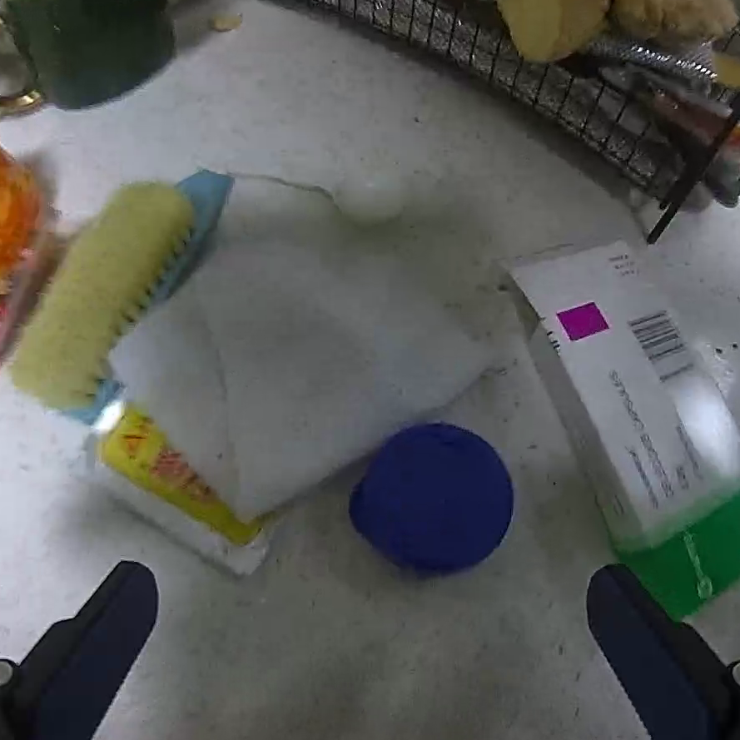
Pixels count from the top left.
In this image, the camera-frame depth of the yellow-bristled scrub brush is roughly 13.3 cm.
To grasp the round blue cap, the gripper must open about 3.9 cm.
